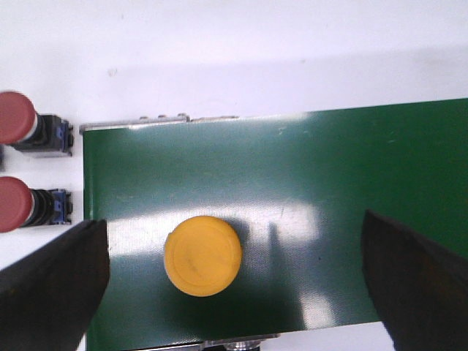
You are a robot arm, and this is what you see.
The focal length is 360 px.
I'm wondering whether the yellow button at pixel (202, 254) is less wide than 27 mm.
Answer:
No
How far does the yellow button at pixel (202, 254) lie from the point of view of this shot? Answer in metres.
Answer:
0.179 m
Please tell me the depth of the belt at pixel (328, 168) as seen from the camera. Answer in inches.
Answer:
10.0 in
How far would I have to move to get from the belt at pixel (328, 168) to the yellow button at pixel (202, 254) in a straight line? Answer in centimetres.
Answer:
11.9 cm
